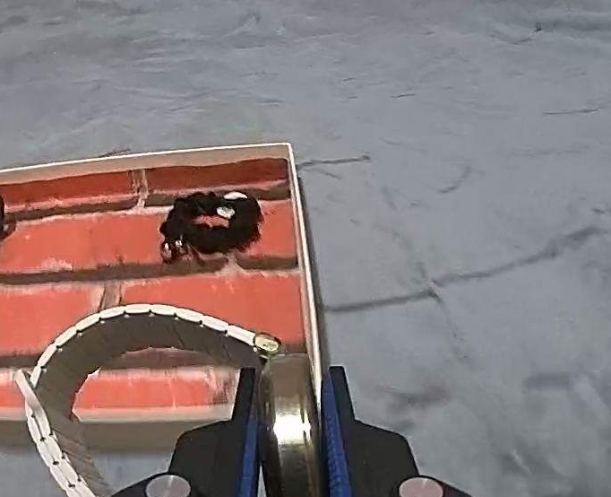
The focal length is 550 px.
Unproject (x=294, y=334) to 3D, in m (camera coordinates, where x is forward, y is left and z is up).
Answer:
(0.306, 0.006, -0.047)

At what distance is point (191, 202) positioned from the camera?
386 mm

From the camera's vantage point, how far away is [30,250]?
0.370m

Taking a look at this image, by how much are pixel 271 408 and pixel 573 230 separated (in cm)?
33.4

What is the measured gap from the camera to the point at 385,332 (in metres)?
0.309

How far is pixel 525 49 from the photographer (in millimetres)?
648

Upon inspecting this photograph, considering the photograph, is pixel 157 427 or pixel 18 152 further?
pixel 18 152

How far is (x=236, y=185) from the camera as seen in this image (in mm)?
426

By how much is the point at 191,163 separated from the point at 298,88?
8.23 inches

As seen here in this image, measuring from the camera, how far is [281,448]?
9.7 centimetres

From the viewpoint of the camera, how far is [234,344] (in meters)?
0.119

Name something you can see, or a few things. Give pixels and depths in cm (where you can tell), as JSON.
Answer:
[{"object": "gold watch", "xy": [290, 449], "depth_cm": 9.7}, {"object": "black scrunchie", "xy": [210, 221], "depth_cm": 38.8}, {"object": "white band", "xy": [107, 342]}]

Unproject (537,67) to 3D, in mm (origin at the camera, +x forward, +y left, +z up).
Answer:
(597, -278, 214)

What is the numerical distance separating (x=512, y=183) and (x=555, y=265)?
10.3 centimetres

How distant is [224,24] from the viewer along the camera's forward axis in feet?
2.522

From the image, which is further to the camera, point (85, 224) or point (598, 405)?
point (85, 224)

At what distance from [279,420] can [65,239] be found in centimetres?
33.2

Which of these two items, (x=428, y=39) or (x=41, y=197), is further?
(x=428, y=39)
